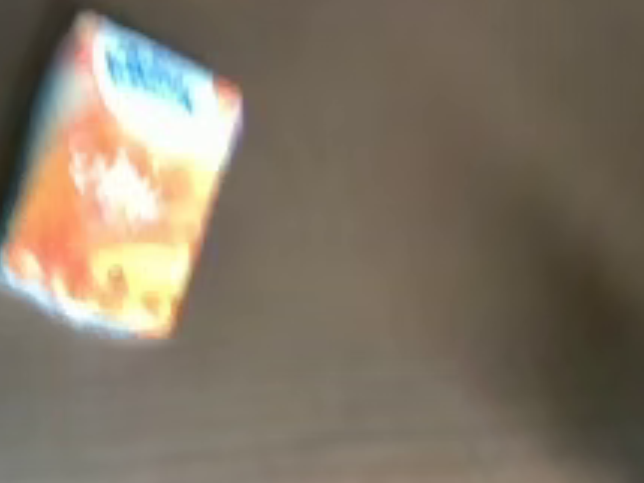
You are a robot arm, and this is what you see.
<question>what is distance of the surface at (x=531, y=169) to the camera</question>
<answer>~0.364 m</answer>
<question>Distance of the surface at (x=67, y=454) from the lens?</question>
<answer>~0.270 m</answer>
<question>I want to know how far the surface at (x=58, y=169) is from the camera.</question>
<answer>~0.253 m</answer>
